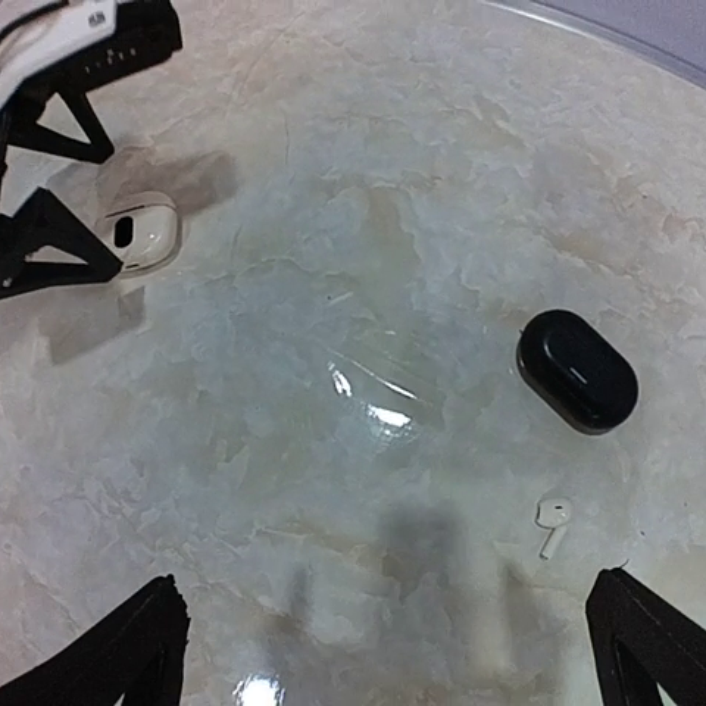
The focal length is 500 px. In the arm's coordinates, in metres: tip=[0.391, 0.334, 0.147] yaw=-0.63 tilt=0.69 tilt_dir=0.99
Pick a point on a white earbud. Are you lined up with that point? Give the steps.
White earbud: pixel (553, 511)
Going straight down, the gripper lands at: (399, 536)
Error right in the image ≈ 0.074 m
Error up in the image ≈ 0.008 m
Image right, in the arm's axes = (cos(yaw), sin(yaw)) = (cos(-0.63), sin(-0.63)) = (0.808, -0.589)
Image up, in the arm's axes = (-sin(yaw), cos(yaw)) = (0.589, 0.808)
Move = error right × image right + error up × image up = 0.074 × (0.808, -0.589) + 0.008 × (0.589, 0.808) = (0.065, -0.037) m
Target = tip + move = (0.391, 0.334) + (0.065, -0.037) = (0.456, 0.297) m
Length of the move = √(0.065² + (-0.037)²) = 0.075 m
Lined up (within 0.02 m)? 0.075 ≥ 0.02, so no
